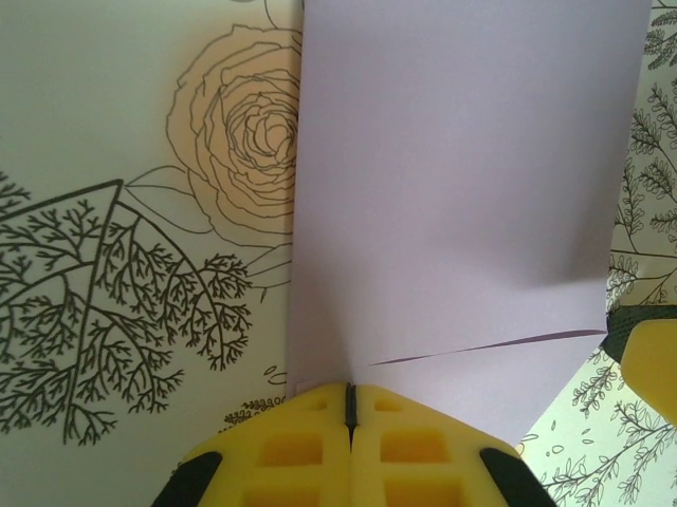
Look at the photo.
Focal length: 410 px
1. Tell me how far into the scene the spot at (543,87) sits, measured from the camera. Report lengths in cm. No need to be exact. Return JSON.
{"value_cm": 10}
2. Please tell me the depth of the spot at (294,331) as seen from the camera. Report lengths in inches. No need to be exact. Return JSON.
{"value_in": 3}
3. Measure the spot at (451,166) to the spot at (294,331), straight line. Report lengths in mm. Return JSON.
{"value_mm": 51}
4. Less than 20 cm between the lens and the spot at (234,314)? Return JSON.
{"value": true}
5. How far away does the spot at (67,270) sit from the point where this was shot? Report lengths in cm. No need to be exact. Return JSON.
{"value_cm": 7}
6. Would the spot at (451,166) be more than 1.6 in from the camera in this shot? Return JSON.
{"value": true}
